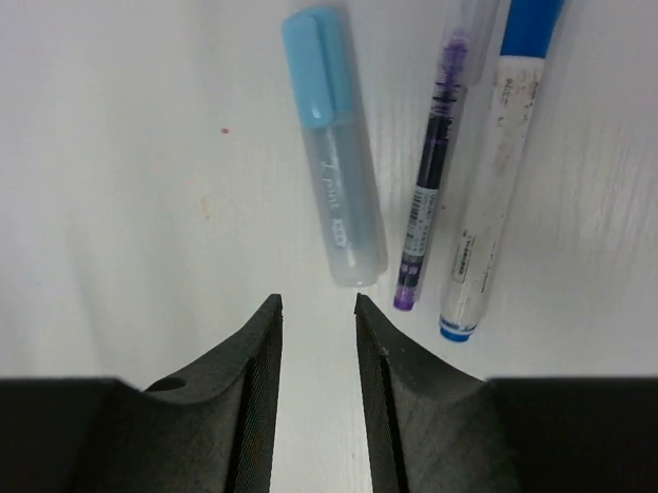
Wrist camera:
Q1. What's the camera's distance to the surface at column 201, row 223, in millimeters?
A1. Roughly 231 mm.

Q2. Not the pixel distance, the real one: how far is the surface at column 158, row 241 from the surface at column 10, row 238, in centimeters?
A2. It's about 16.3 cm.

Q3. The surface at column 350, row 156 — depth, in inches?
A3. About 7.0 in.

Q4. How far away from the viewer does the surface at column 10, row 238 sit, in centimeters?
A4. Roughly 31.9 cm.

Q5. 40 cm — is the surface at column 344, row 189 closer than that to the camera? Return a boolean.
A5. true

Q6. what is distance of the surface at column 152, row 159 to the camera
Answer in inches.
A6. About 9.1 in from the camera.

